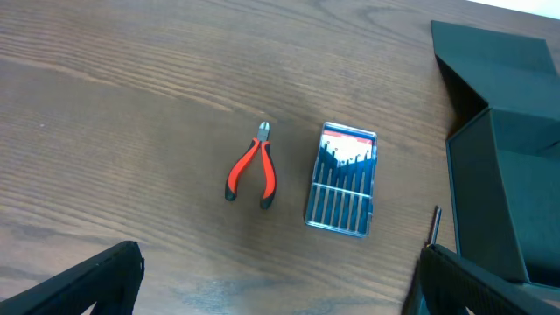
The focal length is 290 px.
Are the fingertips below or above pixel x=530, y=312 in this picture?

above

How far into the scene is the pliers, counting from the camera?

33.4 centimeters

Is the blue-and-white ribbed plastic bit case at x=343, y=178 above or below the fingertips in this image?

above

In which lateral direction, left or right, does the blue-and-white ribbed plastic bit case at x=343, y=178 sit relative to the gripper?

right

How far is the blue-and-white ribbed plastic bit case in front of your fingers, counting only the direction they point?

21.8 centimeters

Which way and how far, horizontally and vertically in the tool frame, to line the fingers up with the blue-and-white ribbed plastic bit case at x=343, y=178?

right 7.2 centimeters / down 9.7 centimeters

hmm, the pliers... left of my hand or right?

left

